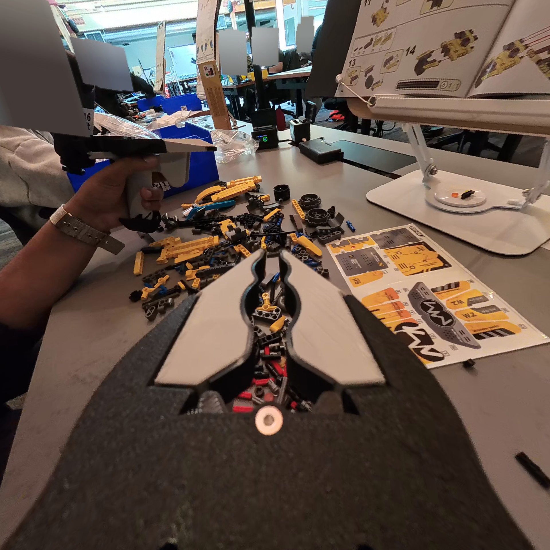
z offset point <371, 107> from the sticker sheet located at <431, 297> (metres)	0.057
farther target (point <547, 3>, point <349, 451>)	point <547, 3>
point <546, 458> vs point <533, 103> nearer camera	point <546, 458>
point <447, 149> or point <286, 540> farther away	point <447, 149>
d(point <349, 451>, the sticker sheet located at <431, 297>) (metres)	0.235
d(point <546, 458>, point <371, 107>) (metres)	0.358
